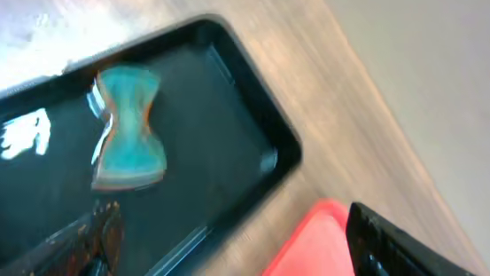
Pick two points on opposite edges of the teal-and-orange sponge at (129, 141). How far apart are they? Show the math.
Real size ≈ 10.8 cm
Edges: (129, 65), (129, 189)
Size in the image = 189 − 65 = 124 px
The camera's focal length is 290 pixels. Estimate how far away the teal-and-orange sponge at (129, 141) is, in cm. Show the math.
Depth = focal length × real size ÷ size in the image = 290 × 10.8 ÷ 124 = 25.3 cm
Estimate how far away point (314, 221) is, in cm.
34.4
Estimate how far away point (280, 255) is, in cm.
30.9
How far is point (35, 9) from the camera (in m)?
0.248
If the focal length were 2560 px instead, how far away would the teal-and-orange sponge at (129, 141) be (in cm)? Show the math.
Depth = focal length × real size ÷ size in the image = 2560 × 10.8 ÷ 124 = 223.0 cm
